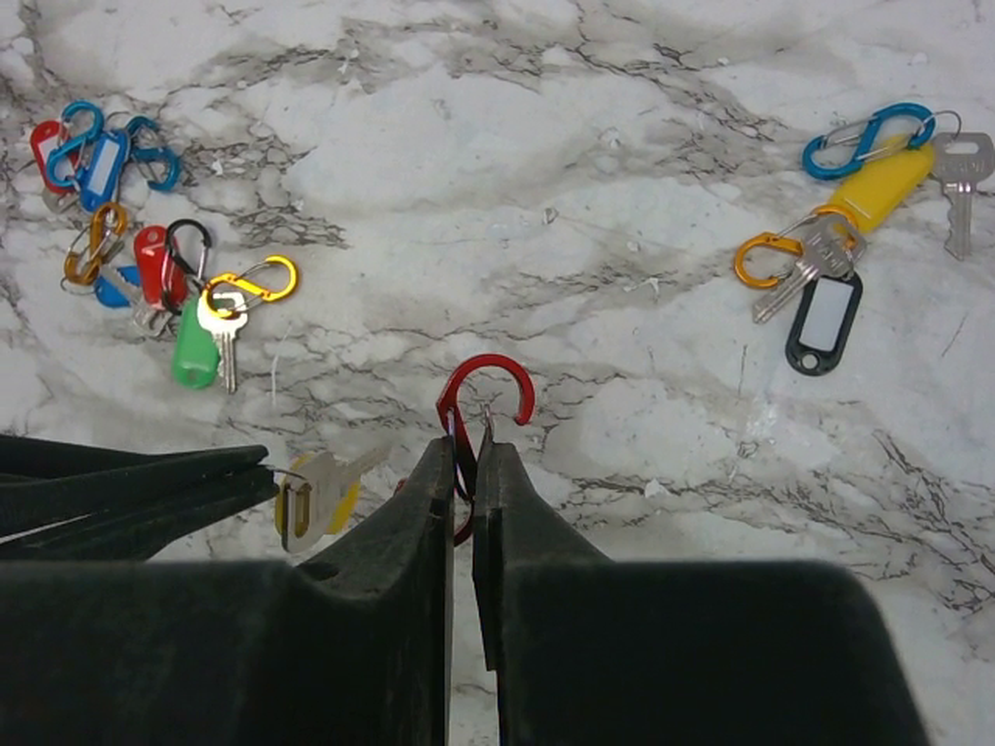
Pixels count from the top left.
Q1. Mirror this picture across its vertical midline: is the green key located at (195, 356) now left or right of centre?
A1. right

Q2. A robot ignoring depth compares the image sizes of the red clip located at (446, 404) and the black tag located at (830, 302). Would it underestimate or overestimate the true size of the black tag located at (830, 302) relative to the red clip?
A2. underestimate

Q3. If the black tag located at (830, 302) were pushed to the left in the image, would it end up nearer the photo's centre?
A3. yes

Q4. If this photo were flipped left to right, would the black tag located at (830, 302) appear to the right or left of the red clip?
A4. left

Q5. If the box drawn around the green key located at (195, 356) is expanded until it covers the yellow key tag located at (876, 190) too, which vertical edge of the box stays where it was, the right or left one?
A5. left

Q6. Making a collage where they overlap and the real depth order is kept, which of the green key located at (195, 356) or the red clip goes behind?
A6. the green key

